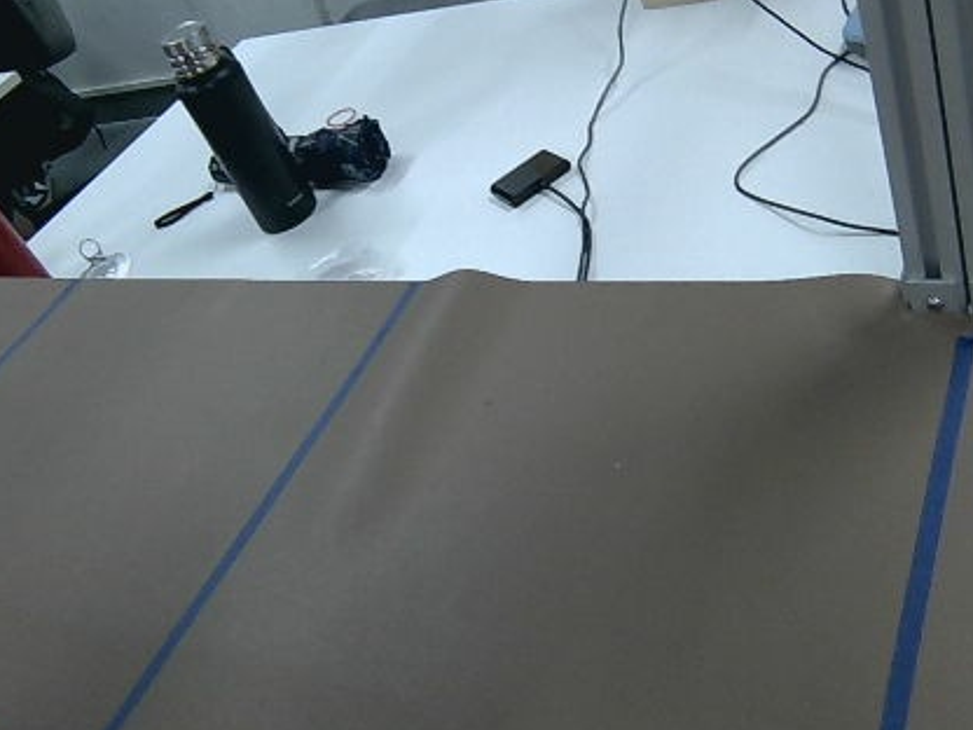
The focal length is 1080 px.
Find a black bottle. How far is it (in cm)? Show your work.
Pixel: (216, 92)
Endpoints: (178, 29), (296, 226)
Apparent span = √((296 - 178)² + (226 - 29)²) = 230 px
Physical span ≈ 23.2 cm
Depth = focal length × physical span / apparent span = 1080 × 23.2 / 230 = 108.9 cm
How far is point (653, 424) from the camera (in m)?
0.62
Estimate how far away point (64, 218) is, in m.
1.41
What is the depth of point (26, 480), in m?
0.80
